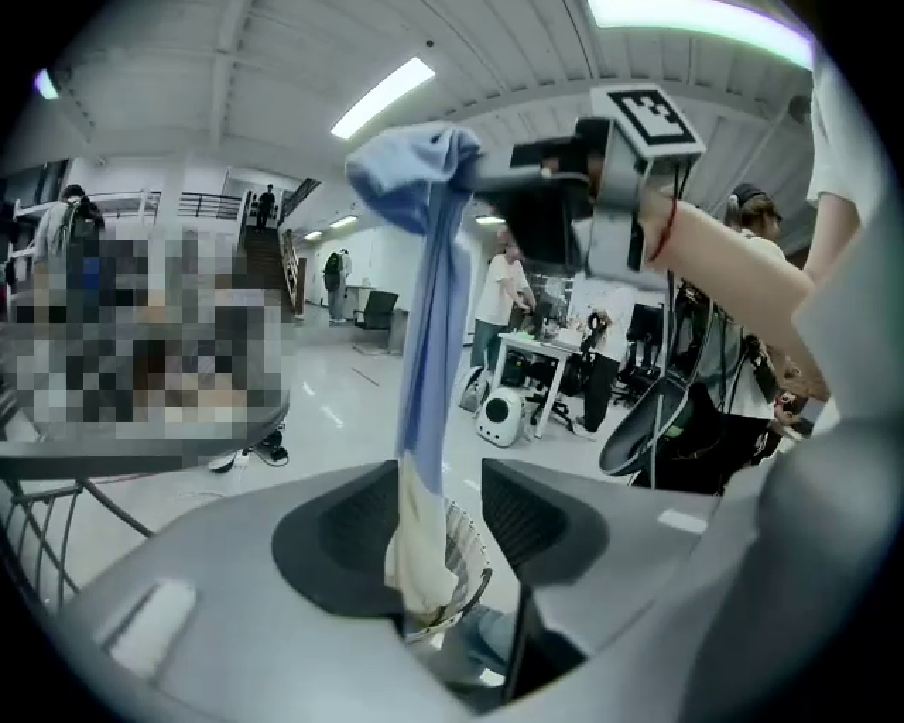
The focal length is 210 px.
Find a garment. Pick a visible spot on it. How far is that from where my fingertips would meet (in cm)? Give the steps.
Where the fingertips would meet: at (459, 454), depth ≈ 11.0 cm
Garment: at (495, 307), depth ≈ 223.1 cm
Ahead = object depth − fingertip depth = 223.1 − 11.0 = 212.1 cm
Right of the fingertips ≈ 53.1 cm
Down from the fingertips ≈ -59.4 cm
Distance = √(ahead² + right² + down²) = √(212.1² + 53.1² + (-59.4)²) = 226.6 cm
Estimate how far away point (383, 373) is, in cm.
254.9
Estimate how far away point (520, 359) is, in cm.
271.6
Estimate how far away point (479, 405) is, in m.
1.863
